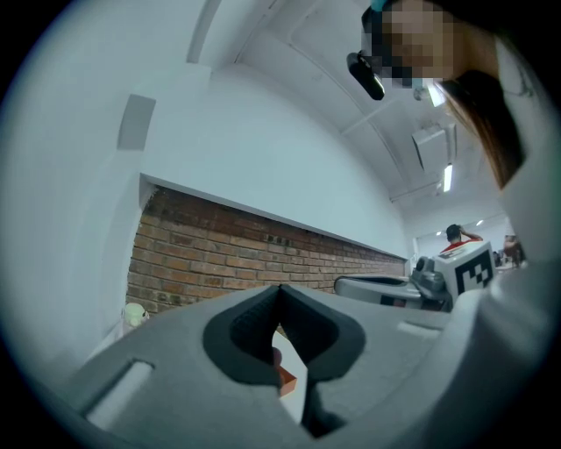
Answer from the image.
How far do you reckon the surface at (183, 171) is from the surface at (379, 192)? Approximately 303.5 cm.
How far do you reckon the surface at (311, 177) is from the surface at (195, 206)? Approximately 84.1 cm.
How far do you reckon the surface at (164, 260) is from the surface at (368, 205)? Approximately 215.8 cm.
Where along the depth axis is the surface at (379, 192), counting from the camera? Approximately 225.7 cm.
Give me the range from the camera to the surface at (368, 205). Approximately 163.8 cm.
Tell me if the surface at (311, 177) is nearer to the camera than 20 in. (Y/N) N.
